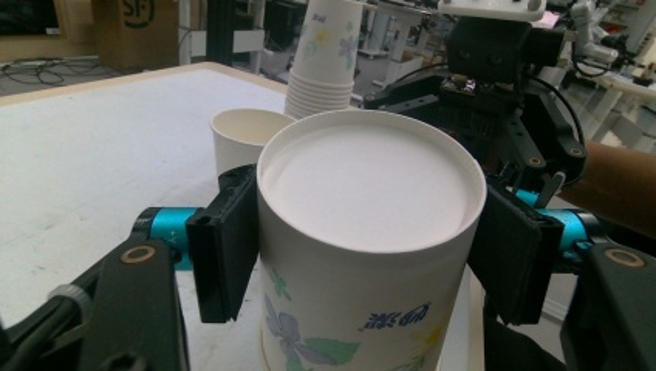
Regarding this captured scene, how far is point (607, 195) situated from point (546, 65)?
161 millimetres

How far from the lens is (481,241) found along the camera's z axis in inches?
3.39

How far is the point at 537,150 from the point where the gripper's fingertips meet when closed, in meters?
0.116

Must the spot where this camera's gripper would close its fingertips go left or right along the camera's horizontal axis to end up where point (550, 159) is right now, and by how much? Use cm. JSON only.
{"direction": "right", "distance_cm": 10.6}

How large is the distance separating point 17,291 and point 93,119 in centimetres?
24.7

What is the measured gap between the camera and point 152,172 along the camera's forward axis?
0.317 metres

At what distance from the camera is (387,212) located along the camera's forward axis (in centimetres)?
6.9

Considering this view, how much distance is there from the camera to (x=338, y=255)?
0.061m

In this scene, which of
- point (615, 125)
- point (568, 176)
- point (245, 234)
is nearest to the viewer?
point (245, 234)

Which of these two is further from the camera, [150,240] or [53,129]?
[53,129]

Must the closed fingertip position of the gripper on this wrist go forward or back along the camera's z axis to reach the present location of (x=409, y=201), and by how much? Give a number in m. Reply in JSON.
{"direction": "back", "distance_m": 0.041}

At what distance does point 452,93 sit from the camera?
0.210 metres

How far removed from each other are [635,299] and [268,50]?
12.615 ft

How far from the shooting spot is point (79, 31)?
224.3 cm

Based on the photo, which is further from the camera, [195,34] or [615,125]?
[615,125]

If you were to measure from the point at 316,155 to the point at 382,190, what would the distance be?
1.9 centimetres

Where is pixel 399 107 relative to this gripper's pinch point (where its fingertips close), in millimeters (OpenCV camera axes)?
(36, -57, 101)

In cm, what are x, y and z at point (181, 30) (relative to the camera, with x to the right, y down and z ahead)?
(-89.1, -94.6, 203.2)

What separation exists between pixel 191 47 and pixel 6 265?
84.85 inches

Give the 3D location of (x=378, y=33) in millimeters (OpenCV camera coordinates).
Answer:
(601, -1826, 4017)

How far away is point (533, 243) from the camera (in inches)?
2.68

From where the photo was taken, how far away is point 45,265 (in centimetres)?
20.9

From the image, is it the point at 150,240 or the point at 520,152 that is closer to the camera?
the point at 150,240

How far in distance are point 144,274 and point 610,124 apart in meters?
3.725

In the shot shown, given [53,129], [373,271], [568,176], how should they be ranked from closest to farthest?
1. [373,271]
2. [568,176]
3. [53,129]

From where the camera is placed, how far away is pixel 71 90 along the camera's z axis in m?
0.432

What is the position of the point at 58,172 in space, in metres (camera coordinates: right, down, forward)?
(-0.234, -0.011, 0.288)
